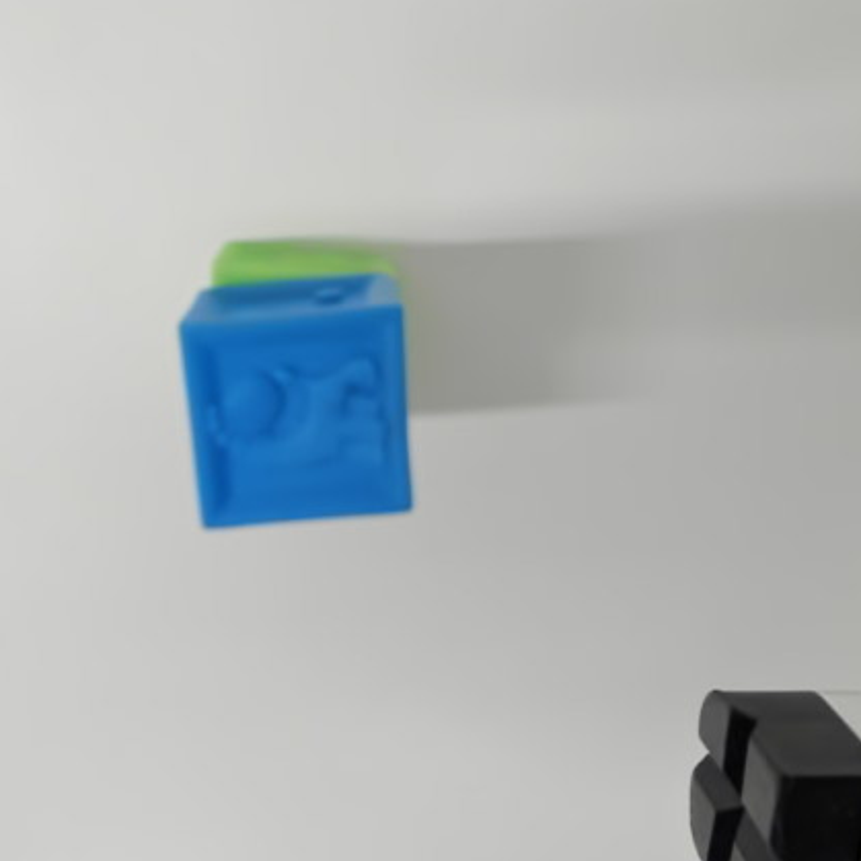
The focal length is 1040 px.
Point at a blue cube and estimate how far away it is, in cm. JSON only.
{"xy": [292, 362], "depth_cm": 25.2}
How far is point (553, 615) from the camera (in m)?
0.380
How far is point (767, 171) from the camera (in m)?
0.334
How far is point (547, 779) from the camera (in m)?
0.399
